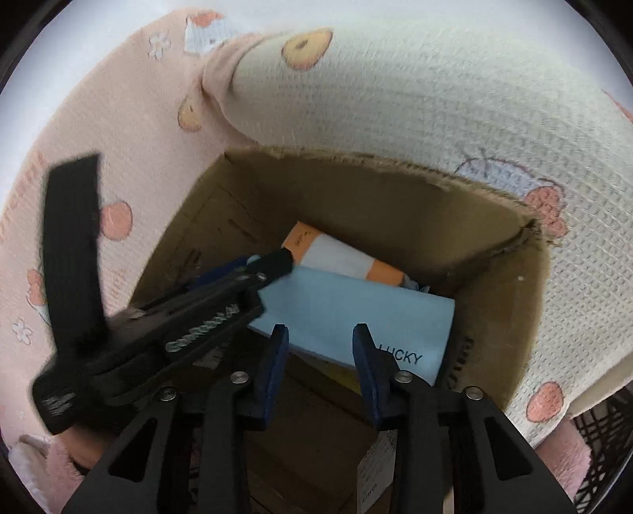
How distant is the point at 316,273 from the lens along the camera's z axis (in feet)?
0.54

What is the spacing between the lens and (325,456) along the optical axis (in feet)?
0.70

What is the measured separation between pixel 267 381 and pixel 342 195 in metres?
0.12

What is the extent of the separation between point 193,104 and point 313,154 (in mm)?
252

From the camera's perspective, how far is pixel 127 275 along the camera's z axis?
0.32 metres

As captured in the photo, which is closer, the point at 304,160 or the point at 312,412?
the point at 304,160

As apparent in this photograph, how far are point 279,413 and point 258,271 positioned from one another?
0.21 metres

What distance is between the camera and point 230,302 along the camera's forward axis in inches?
4.90

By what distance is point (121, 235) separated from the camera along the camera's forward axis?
29.6 cm

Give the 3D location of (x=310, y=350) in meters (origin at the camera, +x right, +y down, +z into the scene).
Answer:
(-0.004, 0.053, 0.146)

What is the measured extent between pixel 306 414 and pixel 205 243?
0.697ft

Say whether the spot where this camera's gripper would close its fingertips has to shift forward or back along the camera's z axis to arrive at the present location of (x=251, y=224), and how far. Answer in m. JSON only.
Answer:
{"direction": "forward", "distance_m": 0.077}

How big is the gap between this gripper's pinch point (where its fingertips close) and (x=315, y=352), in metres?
0.02

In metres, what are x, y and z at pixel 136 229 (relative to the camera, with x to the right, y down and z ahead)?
(-0.284, -0.056, 0.304)

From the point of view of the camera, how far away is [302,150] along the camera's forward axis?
0.14m

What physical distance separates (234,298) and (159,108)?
1.012 ft

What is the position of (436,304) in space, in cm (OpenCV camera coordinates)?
(7.3, 2.4, 13.4)

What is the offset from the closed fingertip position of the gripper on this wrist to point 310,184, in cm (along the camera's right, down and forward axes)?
(-0.5, -9.2, 3.2)

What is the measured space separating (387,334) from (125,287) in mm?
411

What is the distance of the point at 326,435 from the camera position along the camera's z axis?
0.22m

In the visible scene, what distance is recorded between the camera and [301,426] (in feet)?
0.78

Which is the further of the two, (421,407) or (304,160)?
(304,160)

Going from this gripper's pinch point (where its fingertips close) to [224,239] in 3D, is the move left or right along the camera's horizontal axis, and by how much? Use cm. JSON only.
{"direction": "left", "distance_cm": 7.9}

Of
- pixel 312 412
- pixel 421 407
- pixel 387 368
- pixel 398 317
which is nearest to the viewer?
pixel 421 407

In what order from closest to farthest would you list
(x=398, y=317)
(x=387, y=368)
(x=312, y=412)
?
(x=387, y=368)
(x=398, y=317)
(x=312, y=412)

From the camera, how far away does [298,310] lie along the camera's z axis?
158 mm

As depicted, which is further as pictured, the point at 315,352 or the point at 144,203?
the point at 144,203
